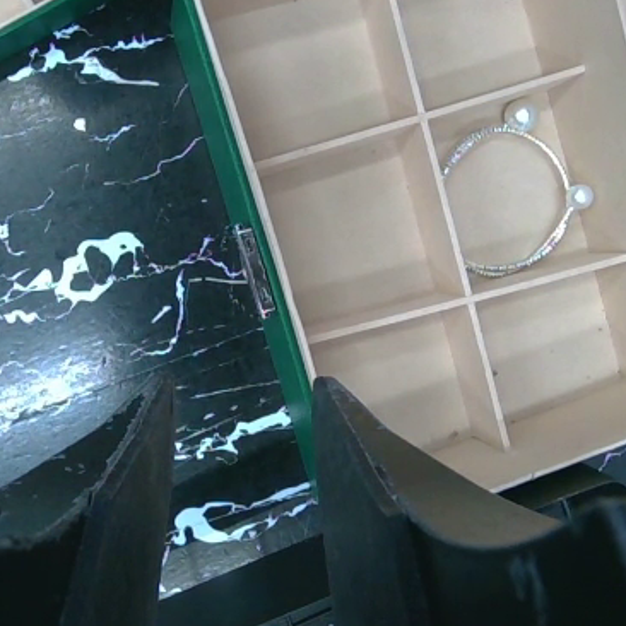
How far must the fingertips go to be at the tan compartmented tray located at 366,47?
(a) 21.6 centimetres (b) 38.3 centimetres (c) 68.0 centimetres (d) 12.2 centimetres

(a)

